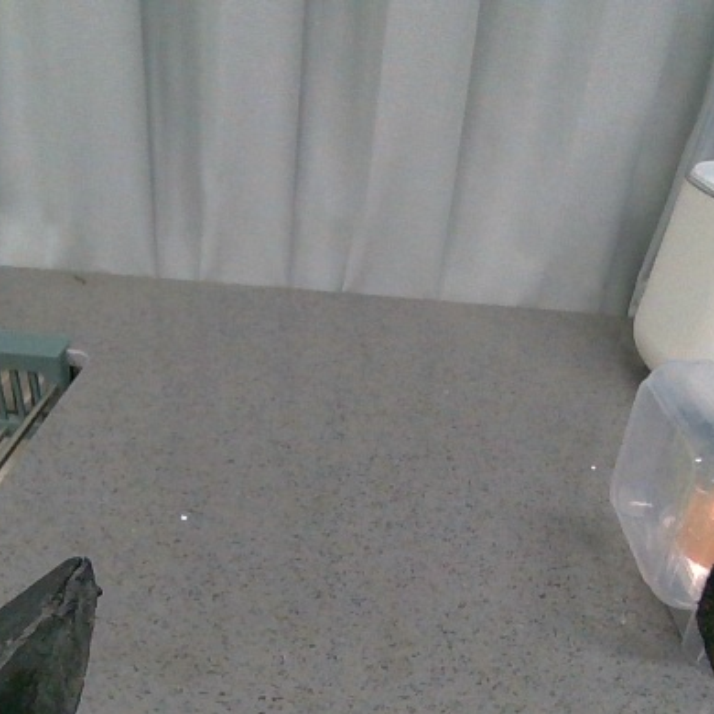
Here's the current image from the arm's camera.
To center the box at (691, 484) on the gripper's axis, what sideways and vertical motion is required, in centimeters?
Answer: right by 16.0cm; down by 11.5cm
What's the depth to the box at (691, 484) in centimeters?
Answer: 33.7cm
